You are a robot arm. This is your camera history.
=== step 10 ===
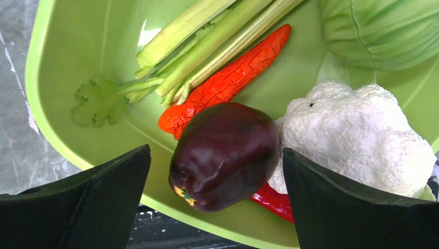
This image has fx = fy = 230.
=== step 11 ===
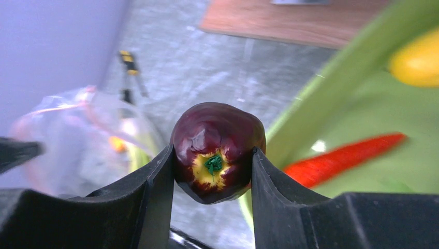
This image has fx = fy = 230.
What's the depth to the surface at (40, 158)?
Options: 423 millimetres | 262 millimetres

262 millimetres

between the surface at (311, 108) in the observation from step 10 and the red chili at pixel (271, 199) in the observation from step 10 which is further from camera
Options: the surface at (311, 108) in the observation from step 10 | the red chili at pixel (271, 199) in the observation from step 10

the red chili at pixel (271, 199) in the observation from step 10

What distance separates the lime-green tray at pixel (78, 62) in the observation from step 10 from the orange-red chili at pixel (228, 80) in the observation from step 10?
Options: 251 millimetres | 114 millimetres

114 millimetres

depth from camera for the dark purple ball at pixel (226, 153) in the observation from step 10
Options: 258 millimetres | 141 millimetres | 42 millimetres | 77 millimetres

141 millimetres

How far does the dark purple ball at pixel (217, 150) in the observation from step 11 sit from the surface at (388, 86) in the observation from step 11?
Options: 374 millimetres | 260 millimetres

260 millimetres

